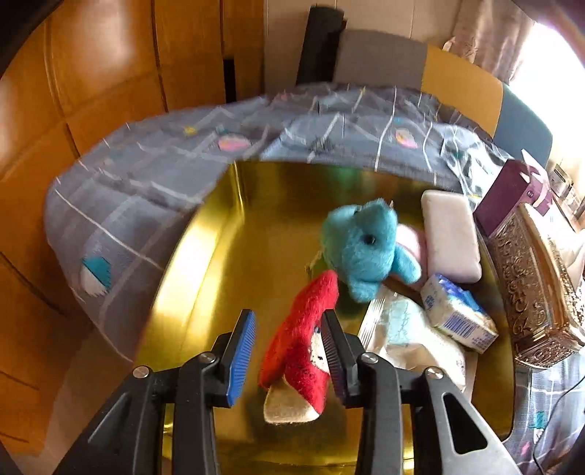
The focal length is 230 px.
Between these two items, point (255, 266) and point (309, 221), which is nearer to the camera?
point (255, 266)

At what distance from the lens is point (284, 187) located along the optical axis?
0.26m

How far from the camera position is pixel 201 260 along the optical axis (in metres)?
0.20

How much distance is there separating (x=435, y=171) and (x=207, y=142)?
437 millimetres

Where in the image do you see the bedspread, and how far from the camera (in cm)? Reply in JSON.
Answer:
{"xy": [146, 183], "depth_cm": 30.2}

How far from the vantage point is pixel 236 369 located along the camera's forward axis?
0.08 m

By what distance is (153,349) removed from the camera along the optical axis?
0.12 m

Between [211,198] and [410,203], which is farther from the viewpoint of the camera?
[410,203]

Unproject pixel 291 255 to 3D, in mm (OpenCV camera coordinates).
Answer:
(4, 0, 219)

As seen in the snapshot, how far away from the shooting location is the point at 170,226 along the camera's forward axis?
0.24m

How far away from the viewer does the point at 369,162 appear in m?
0.33

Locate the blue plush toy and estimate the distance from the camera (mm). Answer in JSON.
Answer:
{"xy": [364, 249], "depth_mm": 164}

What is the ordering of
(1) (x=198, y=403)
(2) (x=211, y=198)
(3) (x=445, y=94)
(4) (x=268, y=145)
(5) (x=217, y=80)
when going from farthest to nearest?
1. (5) (x=217, y=80)
2. (3) (x=445, y=94)
3. (4) (x=268, y=145)
4. (2) (x=211, y=198)
5. (1) (x=198, y=403)

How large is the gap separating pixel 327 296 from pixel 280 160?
6.25 inches

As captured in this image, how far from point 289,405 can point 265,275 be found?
12.0 cm

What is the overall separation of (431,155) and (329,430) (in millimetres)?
520

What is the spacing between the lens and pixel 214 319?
178mm

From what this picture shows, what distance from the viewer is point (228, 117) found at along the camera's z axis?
45.9cm

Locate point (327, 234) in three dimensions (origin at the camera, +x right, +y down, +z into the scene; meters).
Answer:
(0.033, -0.017, 0.182)
